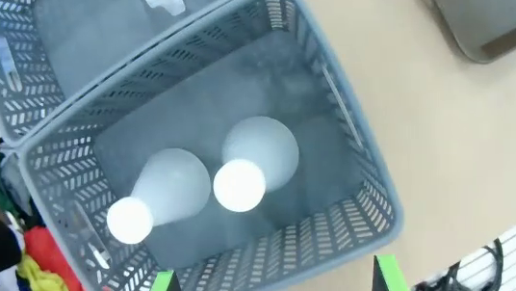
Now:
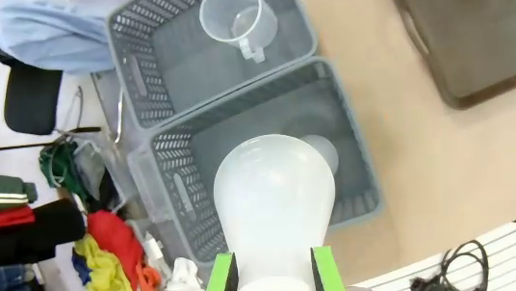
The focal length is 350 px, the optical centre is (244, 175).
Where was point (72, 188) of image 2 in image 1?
[3, 205]
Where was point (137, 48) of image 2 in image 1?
[10, 26]
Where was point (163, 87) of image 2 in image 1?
[49, 74]
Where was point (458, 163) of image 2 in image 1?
[479, 138]
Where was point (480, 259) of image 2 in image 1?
[493, 249]
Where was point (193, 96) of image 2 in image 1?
[90, 81]
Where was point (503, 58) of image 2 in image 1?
out of view
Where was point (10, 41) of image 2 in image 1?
out of view
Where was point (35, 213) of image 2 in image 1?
out of view
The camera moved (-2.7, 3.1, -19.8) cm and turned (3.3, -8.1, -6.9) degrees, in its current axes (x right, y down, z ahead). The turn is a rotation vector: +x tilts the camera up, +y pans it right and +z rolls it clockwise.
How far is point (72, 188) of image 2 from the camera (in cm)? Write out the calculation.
Match in image 1: (3, 205)
Lens distortion: too large to triangulate
Depth by eye ≈ 168.2 cm
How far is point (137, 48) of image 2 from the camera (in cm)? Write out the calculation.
Match in image 1: (10, 26)
Lens distortion: too large to triangulate
Depth by eye ≈ 59.0 cm
